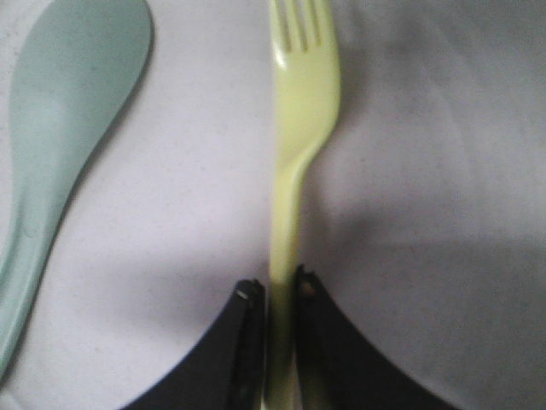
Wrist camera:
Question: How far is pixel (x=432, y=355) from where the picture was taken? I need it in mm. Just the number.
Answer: 128

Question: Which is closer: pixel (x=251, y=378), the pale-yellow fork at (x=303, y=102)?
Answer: pixel (x=251, y=378)

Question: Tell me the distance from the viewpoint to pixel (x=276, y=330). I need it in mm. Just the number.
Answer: 112

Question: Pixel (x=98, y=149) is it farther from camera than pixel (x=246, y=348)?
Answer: Yes

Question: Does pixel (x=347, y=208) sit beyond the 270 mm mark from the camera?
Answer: No

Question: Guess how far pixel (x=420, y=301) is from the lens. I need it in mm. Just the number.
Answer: 127

